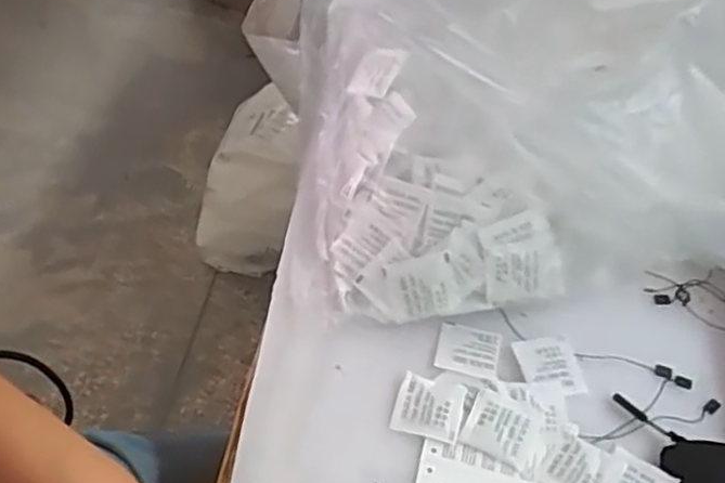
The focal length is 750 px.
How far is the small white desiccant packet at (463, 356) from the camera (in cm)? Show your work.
Edge pixels: (436, 345), (499, 359)
Physical size ≈ 4.2 cm
Size in the image = √((499 − 436)² + (359 − 345)²) = 65 px
Distance from the camera = focal length × physical size ÷ size in the image = 750 × 4.2 ÷ 65 = 48.5 cm
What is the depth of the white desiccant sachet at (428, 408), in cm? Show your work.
Edge pixels: (395, 398), (463, 414)
Physical size ≈ 4.3 cm
Size in the image = √((463 − 395)² + (414 − 398)²) = 70 px
Distance from the camera = focal length × physical size ÷ size in the image = 750 × 4.3 ÷ 70 = 46.1 cm
